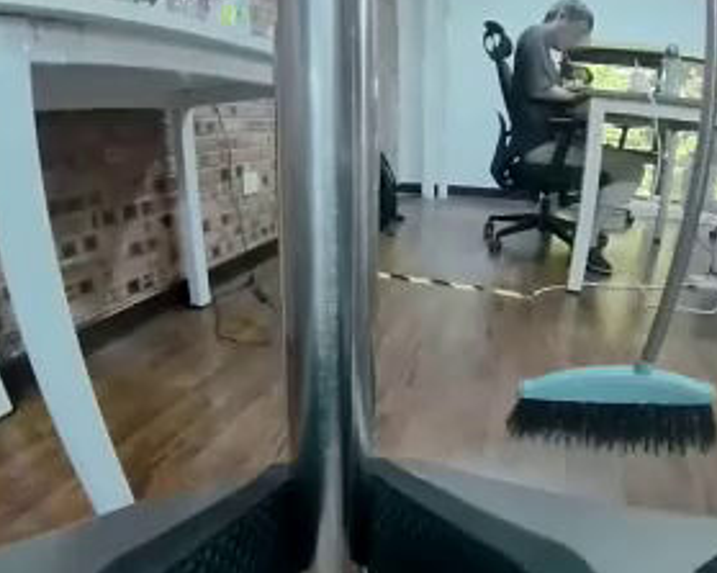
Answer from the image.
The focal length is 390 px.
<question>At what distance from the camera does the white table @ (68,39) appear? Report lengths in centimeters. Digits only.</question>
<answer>32.3</answer>
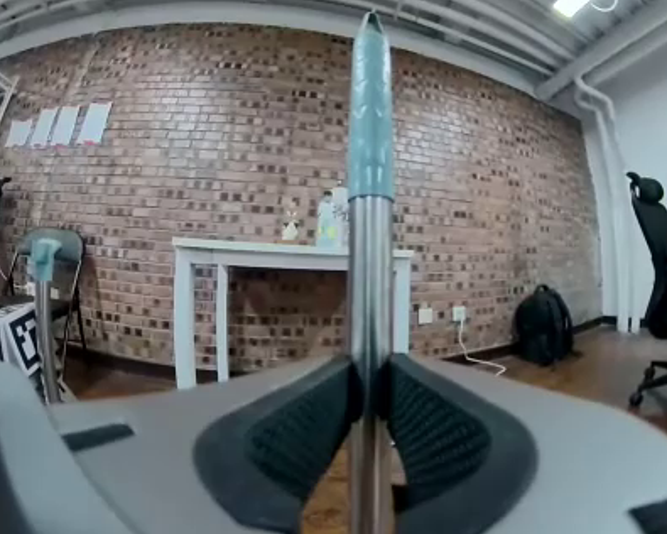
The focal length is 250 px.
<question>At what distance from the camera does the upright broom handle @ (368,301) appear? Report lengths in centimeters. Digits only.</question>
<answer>11.0</answer>
